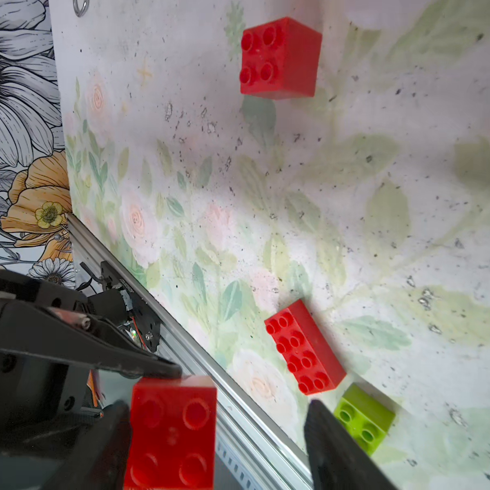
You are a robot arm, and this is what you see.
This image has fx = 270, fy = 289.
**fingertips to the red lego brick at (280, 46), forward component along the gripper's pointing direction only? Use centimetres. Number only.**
12.4

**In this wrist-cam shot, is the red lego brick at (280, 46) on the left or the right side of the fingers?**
right

